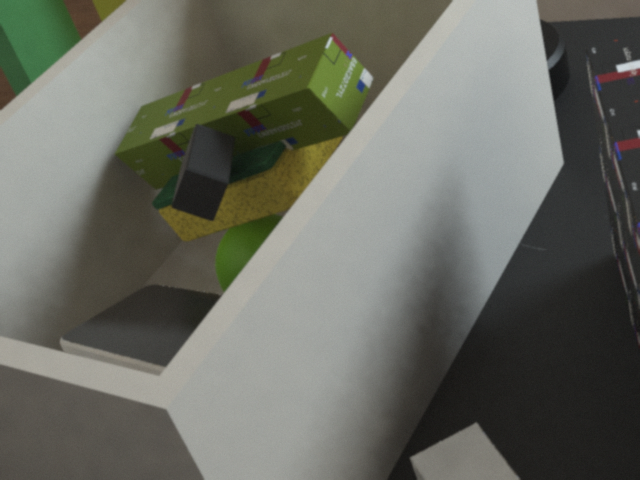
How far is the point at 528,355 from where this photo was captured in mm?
604

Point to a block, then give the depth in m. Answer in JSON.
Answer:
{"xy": [204, 173], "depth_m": 0.580}

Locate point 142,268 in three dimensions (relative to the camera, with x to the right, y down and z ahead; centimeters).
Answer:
(-12.5, 2.0, 74.9)

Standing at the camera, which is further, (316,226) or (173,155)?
(173,155)

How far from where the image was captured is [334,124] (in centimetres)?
59.4

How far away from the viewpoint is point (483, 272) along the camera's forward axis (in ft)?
2.094

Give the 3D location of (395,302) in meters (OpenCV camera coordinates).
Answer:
(0.039, 0.032, 0.548)

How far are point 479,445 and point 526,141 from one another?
8.84 inches

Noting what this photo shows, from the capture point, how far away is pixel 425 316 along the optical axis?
0.579 metres

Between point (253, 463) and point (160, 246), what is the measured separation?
33.1 cm

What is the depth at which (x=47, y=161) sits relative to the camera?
0.662 metres

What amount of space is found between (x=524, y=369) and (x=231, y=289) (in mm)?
220

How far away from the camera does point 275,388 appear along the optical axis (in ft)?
1.521

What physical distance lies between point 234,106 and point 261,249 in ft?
0.598

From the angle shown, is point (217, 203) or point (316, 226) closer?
point (316, 226)

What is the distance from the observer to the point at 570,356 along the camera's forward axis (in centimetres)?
59.5

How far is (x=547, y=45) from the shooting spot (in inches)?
31.02

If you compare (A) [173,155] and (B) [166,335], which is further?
(A) [173,155]
